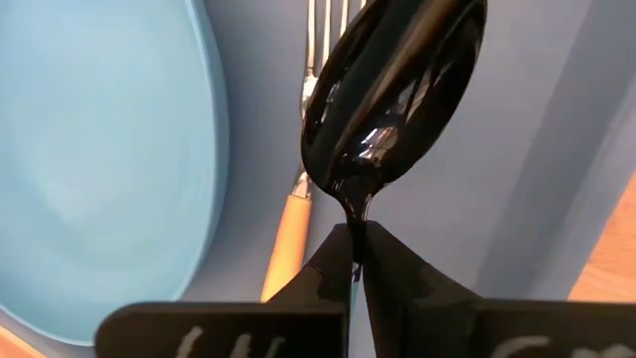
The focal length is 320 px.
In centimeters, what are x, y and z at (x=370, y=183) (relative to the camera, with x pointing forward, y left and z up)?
(9.7, -1.5, -0.1)

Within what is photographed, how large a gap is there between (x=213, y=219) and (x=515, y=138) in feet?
0.423

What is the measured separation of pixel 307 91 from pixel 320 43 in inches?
0.80

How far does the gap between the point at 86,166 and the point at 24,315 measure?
0.320ft

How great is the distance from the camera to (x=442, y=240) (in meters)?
0.131

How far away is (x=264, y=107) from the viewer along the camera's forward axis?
149 mm

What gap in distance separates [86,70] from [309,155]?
15.8 centimetres

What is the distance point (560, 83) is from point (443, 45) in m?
0.053

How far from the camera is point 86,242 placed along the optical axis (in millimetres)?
204

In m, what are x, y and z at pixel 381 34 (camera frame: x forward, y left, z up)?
(0.085, -0.016, 0.039)

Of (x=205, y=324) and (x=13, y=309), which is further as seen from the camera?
(x=13, y=309)

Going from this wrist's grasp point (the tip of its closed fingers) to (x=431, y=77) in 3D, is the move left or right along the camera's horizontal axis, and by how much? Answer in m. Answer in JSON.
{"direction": "right", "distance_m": 0.020}

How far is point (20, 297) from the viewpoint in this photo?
0.653 ft

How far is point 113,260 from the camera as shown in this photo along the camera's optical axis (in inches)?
7.73

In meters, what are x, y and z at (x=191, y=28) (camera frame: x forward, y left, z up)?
(0.139, 0.056, 0.067)

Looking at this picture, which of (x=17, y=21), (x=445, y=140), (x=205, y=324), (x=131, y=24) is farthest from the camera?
(x=17, y=21)

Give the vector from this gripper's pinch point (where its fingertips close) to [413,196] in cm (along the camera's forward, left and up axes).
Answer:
(2.3, -2.8, 1.2)

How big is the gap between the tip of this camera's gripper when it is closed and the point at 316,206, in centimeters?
4.2

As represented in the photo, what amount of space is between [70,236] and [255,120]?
16.0 cm

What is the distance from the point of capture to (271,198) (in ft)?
0.515

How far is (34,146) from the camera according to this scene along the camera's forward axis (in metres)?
0.206

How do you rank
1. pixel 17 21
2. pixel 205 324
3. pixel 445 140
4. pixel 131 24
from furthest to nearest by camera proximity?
1. pixel 17 21
2. pixel 131 24
3. pixel 445 140
4. pixel 205 324

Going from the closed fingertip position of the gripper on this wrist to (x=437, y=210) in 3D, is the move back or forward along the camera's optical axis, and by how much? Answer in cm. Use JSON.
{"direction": "forward", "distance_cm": 2.1}

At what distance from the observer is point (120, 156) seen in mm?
179

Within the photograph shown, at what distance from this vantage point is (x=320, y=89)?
9.5 centimetres

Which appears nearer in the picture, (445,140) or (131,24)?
(445,140)

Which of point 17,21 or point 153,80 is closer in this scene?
point 153,80
